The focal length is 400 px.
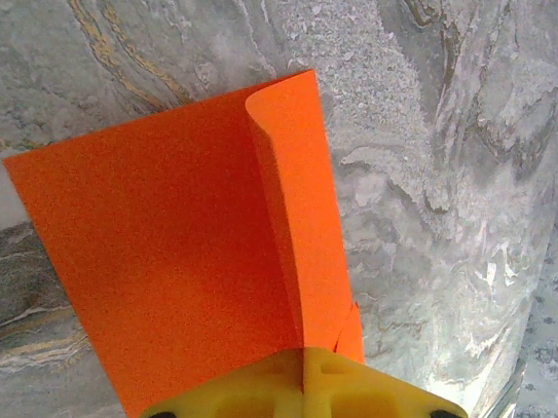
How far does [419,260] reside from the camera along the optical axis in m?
0.236

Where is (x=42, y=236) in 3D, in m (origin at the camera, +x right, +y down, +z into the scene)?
(-0.052, 0.006, 0.090)

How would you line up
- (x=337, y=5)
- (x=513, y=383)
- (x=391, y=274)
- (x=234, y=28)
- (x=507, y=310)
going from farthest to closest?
(x=513, y=383), (x=507, y=310), (x=391, y=274), (x=337, y=5), (x=234, y=28)

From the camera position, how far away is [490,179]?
293 millimetres

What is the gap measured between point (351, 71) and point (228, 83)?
0.192ft

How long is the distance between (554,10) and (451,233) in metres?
0.206

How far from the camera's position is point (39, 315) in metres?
0.094

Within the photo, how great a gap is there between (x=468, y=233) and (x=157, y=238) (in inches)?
9.83

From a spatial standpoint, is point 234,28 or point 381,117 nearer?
point 234,28

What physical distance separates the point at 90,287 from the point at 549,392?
28.64 inches

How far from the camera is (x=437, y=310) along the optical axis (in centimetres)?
27.6

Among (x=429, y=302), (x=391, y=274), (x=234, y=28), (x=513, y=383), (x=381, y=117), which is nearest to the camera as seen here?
(x=234, y=28)

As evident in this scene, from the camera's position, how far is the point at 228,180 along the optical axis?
10.3 cm

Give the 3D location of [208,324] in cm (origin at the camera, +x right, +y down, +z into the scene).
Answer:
(-1.9, 3.2, 11.1)

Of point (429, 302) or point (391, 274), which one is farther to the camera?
point (429, 302)

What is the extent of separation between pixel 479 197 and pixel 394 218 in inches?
4.67

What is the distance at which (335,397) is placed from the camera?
0.069 meters

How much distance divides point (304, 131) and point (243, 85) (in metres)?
0.027

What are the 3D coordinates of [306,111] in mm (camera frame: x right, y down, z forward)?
(9, -33, 135)

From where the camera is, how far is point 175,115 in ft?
0.319

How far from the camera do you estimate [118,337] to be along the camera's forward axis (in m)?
0.103

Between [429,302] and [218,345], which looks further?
[429,302]

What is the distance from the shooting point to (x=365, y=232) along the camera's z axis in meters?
0.186
